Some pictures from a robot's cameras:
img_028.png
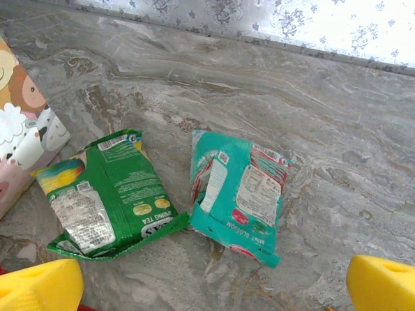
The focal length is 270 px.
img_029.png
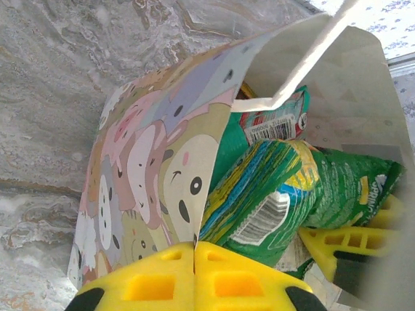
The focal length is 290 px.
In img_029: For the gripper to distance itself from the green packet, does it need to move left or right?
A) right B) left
B) left

